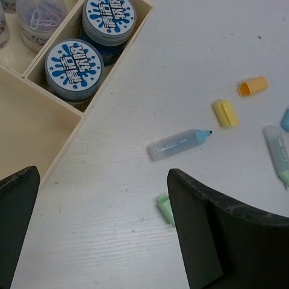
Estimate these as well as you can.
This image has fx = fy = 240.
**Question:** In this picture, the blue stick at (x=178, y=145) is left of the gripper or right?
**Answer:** From what I can see, right.

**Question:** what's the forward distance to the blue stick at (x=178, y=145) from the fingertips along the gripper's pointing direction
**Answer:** The blue stick at (x=178, y=145): 135 millimetres.

